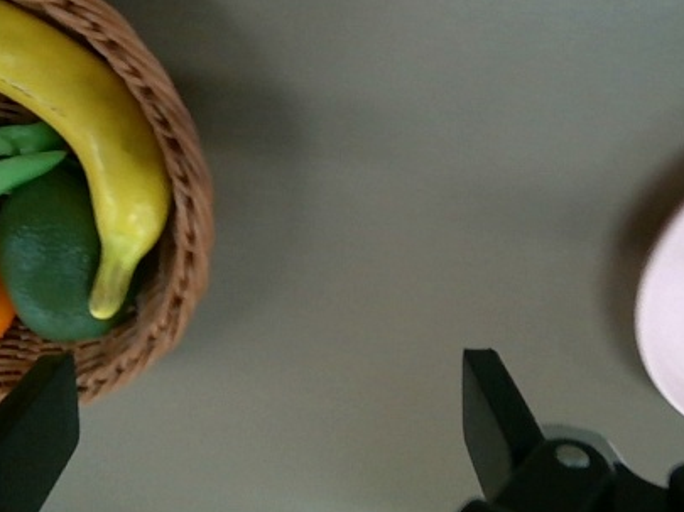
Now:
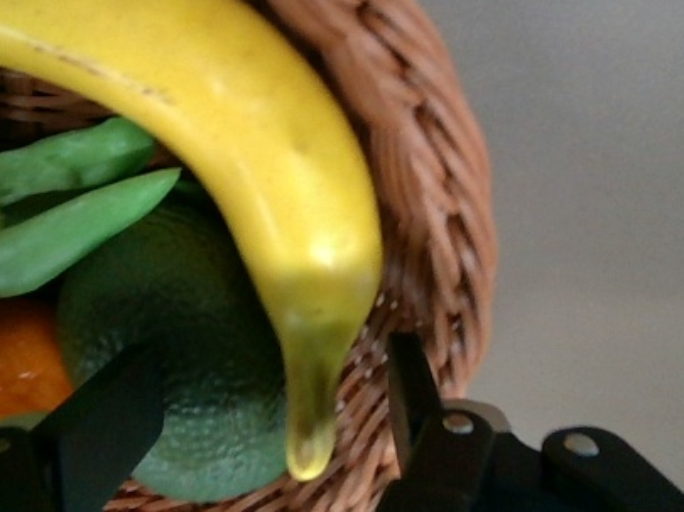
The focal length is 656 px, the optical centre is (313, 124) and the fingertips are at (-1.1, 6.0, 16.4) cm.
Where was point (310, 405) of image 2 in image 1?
[108, 279]
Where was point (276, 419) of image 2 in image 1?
[95, 289]
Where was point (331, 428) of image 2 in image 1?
[117, 294]
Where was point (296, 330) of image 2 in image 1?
[111, 242]
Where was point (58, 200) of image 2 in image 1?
[2, 157]
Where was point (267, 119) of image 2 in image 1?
[112, 131]
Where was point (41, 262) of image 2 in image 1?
out of view
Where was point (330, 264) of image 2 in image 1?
[133, 210]
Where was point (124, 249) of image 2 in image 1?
[32, 189]
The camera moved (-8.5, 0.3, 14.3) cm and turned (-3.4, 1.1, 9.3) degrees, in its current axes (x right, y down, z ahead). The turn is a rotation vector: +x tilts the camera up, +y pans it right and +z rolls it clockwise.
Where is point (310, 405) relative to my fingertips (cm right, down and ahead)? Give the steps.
In image 1: (108, 279)
Lens distortion: small
Corrected for the turn = (108, 279) rotated by (3.4, -1.1, -9.3) degrees = (122, 271)
Shift in x = 122 - 310 = -188 px
Pixels from centre = 122 - 313 = -191 px
Depth = (focal length · move right - pixels from centre · move ahead) / shift = (656 · (-8.5) - (-191) · 14.3) / (-188) = (-5576 - (-2731.3)) / (-188) = -2844.7 / (-188) = 15.1 cm
Right of the camera = (x - centre x) · depth / focal length = (310 - 313) · 15.1 / 656 = -0.1 cm
Down from the camera = (y - centre y) · depth / focal length = (405 - 124) · 15.1 / 656 = 6.5 cm
From the fingertips = (right, down, depth) - fingertips = (-0.1, 6.5, 15.1) - (-1.1, 6.0, 16.4) = (1.0, 0.5, -1.3) cm
Would closing now pinch that exact spot? yes
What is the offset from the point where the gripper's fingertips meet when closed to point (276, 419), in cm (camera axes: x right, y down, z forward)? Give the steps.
In image 1: (95, 289)
Lens distortion: small
Corrected for the turn = (95, 289) rotated by (3.4, -1.1, -9.3) degrees = (111, 283)
Shift in x = 111 - 276 = -165 px
Pixels from centre = 111 - 313 = -202 px
Depth = (focal length · move right - pixels from centre · move ahead) / shift = (656 · (-8.5) - (-202) · 14.3) / (-165) = (-5576 - (-2888.6)) / (-165) = -2687.4 / (-165) = 16.3 cm
Right of the camera = (x - centre x) · depth / focal length = (276 - 313) · 16.3 / 656 = -0.9 cm
Down from the camera = (y - centre y) · depth / focal length = (419 - 124) · 16.3 / 656 = 7.3 cm
From the fingertips = (right, down, depth) - fingertips = (-0.9, 7.3, 16.3) - (-1.1, 6.0, 16.4) = (0.2, 1.3, -0.1) cm
Would closing now pinch that exact spot? maybe
